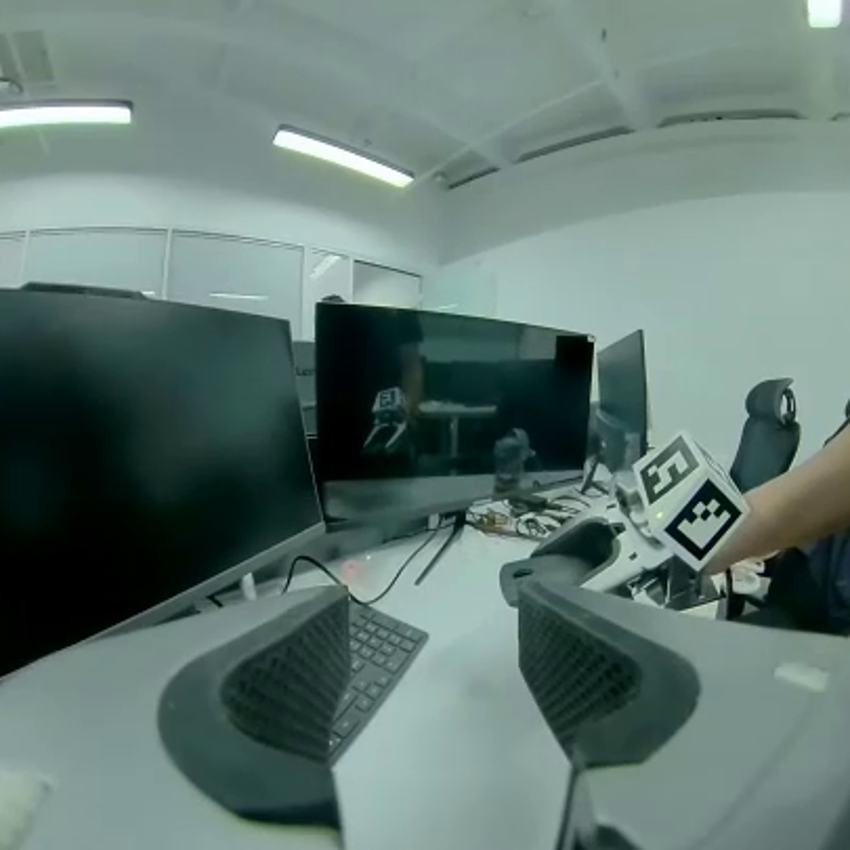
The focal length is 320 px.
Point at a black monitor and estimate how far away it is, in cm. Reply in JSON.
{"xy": [431, 404], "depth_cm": 54.3}
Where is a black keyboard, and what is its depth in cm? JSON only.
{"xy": [385, 647], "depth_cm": 35.7}
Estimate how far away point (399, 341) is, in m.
0.497
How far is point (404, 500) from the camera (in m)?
0.552
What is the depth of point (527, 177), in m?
2.833
